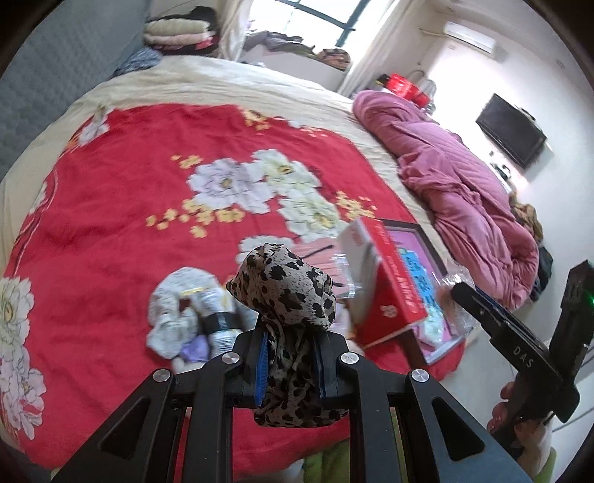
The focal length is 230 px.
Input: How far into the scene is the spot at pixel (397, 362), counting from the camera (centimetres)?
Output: 29.9cm
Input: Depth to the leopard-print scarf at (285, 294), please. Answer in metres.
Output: 0.091m
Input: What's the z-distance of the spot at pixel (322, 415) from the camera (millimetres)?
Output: 84mm
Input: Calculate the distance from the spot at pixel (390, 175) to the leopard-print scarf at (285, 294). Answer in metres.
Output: 0.837m
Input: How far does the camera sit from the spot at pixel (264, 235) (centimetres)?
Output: 34.9cm
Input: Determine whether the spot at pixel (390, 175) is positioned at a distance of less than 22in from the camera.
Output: no
